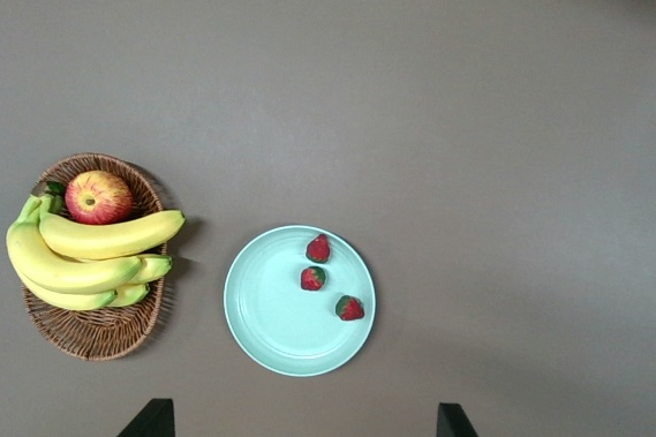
Before the grasp: does the pale mint-green round plate at (274, 324) fit within a 4 in grip aperture? Reply YES or NO.
Answer: NO
